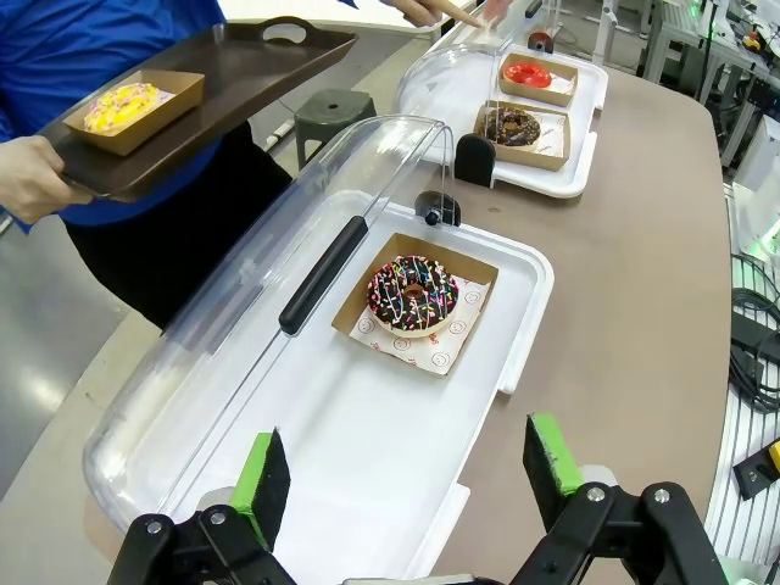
The real width of the donut at (412, 293) is roughly nine centimetres.
